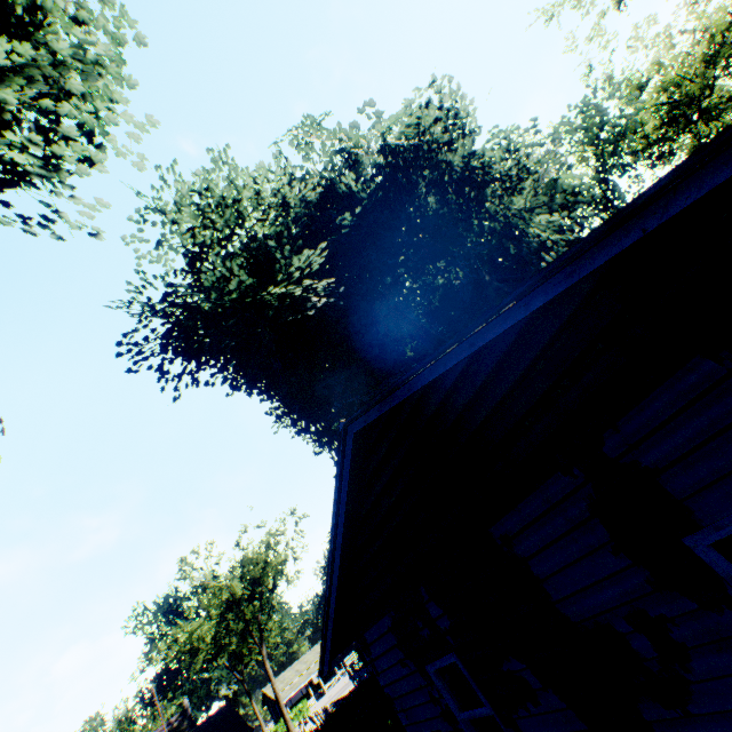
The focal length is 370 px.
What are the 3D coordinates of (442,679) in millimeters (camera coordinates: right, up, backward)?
(1242, -5127, -5977)

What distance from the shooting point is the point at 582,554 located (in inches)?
143

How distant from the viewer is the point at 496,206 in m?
16.9

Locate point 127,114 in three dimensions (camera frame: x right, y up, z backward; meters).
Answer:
(-5.55, 5.84, -8.52)

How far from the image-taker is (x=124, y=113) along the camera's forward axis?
8484mm

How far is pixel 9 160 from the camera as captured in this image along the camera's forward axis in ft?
19.0

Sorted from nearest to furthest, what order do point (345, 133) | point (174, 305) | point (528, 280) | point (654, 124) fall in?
point (528, 280) → point (174, 305) → point (345, 133) → point (654, 124)

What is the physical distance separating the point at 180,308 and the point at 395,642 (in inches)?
570

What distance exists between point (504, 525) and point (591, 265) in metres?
3.06

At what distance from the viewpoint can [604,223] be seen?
2.39 meters

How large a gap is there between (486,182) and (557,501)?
15.4m

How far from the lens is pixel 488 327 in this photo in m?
3.28

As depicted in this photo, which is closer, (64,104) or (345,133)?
(64,104)

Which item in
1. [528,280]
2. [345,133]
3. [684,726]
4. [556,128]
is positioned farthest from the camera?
[345,133]

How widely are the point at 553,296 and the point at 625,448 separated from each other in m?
1.50

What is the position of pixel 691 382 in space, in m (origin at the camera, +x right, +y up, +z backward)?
(2.41, -0.12, -2.71)

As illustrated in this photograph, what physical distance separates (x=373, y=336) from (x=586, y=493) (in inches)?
547

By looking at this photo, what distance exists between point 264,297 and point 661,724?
12644 millimetres

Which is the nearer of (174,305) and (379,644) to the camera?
(379,644)

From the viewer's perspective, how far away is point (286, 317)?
1302 cm

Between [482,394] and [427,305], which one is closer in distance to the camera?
[482,394]

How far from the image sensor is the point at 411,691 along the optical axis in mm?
6586

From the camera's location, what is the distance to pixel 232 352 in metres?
13.4
